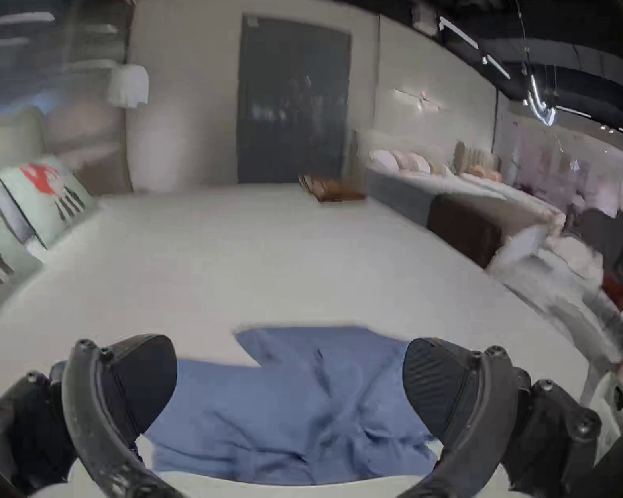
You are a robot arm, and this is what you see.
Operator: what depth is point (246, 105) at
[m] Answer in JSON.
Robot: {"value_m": 2.2}
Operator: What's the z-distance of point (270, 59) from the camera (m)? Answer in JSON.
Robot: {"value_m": 2.0}
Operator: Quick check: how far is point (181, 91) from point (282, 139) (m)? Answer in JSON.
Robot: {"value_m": 1.4}
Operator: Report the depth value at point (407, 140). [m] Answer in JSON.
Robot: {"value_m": 3.0}
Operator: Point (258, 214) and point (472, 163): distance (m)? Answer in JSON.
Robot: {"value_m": 5.0}
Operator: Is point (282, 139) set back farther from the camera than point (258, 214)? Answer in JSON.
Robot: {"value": true}
